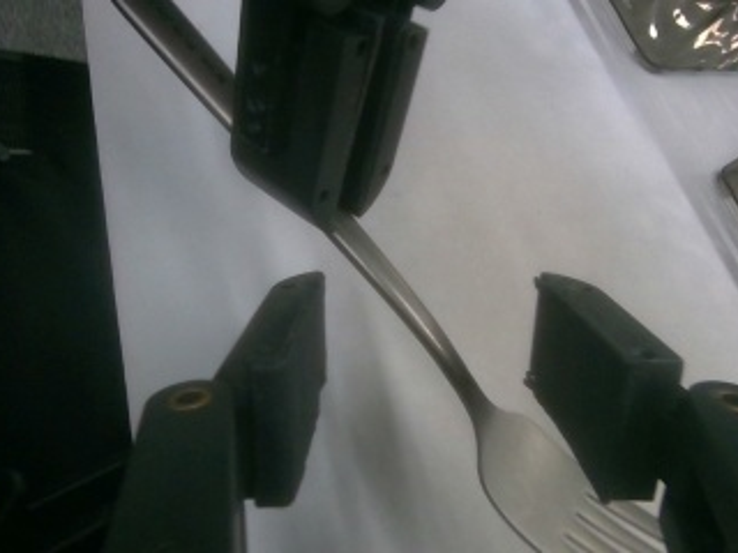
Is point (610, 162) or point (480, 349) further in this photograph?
point (610, 162)

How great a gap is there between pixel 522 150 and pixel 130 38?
14.4 cm

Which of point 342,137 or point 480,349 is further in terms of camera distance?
point 480,349

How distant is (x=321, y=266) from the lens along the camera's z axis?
0.151 m

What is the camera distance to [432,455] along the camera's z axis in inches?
5.42

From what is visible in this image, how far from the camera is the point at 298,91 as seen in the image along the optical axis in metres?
0.081

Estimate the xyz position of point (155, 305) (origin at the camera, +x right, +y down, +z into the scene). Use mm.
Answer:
(-56, 8, 133)

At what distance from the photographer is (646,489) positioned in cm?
7.1

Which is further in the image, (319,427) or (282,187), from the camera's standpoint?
(319,427)

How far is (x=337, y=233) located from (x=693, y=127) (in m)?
0.215

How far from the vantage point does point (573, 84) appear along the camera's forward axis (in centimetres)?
22.1

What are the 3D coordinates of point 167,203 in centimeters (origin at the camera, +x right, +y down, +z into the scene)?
(-5.7, -2.1, 14.5)

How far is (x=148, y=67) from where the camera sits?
16.1 centimetres

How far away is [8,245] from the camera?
18.0cm

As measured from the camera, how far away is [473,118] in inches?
7.66

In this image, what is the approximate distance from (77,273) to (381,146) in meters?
0.140

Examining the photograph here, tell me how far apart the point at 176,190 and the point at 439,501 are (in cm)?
11.4
